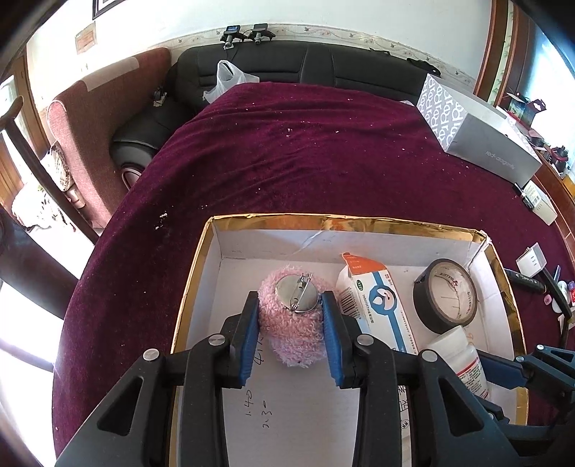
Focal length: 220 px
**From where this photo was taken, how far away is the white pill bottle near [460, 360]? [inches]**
3.5 inches.

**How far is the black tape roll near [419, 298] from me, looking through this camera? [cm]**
13.6 centimeters.

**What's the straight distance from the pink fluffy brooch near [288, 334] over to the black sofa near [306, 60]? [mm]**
1351 millimeters.

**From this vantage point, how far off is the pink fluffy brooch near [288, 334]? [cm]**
10.3 centimeters.

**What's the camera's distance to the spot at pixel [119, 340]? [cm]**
11.0 centimeters.

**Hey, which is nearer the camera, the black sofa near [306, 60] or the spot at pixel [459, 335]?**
The spot at pixel [459, 335].

